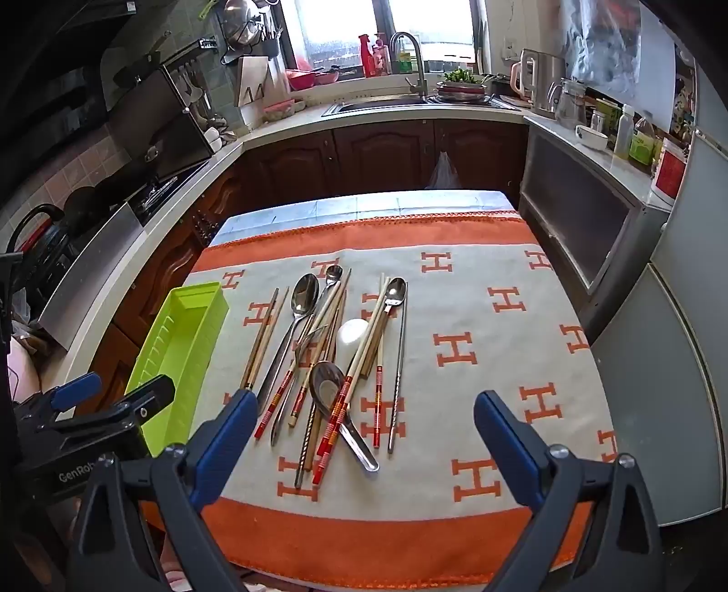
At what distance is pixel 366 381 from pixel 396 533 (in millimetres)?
166

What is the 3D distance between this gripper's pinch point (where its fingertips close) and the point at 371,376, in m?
0.178

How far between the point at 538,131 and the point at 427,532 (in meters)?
1.075

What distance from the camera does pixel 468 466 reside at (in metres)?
0.225

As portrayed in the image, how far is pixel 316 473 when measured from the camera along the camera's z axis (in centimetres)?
23.3

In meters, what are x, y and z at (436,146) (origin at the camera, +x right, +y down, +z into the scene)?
(0.261, -0.614, 0.868)

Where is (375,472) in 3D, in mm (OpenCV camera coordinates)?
(10, 153, 236)

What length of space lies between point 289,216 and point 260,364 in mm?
360

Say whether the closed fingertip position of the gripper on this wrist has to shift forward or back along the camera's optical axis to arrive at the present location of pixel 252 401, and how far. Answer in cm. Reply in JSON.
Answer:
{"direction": "back", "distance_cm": 1.8}

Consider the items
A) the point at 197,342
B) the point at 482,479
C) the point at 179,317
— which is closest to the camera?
the point at 482,479

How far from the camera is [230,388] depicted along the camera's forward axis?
12.42 inches

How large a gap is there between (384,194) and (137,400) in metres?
0.577

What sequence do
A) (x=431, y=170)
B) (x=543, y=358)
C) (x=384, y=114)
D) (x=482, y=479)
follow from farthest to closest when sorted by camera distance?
(x=431, y=170), (x=384, y=114), (x=543, y=358), (x=482, y=479)

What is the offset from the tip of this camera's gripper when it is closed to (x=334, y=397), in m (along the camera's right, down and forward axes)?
(-0.033, 0.051, 0.151)

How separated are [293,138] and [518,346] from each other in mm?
990

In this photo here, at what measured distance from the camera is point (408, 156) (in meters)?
0.911

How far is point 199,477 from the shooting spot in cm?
6.2

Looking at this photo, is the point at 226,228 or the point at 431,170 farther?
the point at 431,170

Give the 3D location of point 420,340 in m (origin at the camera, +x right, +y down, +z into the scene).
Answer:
(0.065, 0.033, 0.324)

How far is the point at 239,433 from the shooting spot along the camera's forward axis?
3.73 inches

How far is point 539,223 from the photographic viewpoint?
2.702 ft

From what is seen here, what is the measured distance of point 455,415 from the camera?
0.857 feet

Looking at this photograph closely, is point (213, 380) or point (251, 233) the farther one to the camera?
point (251, 233)

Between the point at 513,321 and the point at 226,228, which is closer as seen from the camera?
the point at 513,321

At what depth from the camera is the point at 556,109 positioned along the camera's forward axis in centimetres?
62.9

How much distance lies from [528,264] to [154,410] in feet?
1.553

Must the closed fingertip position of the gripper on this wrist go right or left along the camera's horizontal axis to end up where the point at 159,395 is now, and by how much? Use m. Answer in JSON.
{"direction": "left", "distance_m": 0.121}
